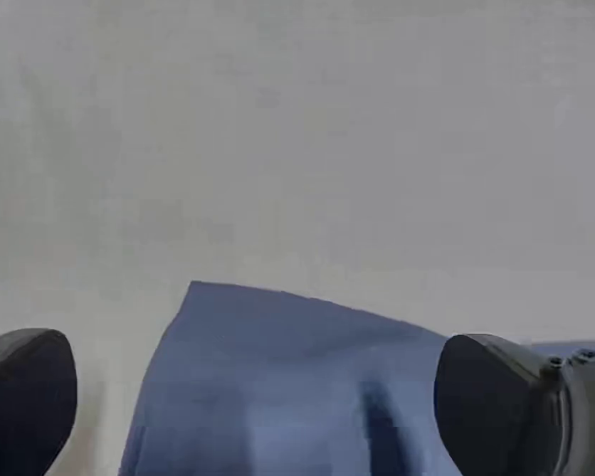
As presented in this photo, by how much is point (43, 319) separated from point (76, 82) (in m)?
0.157

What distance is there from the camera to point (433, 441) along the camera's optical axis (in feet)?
0.494

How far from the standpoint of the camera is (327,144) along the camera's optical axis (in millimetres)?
225

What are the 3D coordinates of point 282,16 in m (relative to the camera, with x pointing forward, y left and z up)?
(0.287, 0.009, 0.175)

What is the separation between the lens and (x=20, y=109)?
20.3cm

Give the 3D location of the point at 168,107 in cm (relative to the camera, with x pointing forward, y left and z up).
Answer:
(22.1, 7.6, 7.5)

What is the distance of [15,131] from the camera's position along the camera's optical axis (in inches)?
7.63

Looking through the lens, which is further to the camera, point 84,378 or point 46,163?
point 46,163

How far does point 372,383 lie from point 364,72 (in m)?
0.203

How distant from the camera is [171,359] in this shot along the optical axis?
15.3cm

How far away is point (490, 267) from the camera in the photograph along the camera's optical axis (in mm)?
200

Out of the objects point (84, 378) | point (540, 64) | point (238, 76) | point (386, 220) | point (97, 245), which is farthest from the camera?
point (540, 64)

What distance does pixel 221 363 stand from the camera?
0.156m

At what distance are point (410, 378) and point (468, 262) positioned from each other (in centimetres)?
7.0

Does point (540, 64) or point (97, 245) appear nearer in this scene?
point (97, 245)

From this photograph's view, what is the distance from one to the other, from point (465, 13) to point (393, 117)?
8.14 inches

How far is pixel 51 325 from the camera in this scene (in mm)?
151

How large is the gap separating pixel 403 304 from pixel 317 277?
0.042 metres

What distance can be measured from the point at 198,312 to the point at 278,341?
0.115 feet

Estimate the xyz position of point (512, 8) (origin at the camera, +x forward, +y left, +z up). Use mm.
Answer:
(375, -258, 249)

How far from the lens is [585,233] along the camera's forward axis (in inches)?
8.72

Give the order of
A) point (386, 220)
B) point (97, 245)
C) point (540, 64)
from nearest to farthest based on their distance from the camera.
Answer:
1. point (97, 245)
2. point (386, 220)
3. point (540, 64)

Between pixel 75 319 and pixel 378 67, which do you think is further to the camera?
pixel 378 67
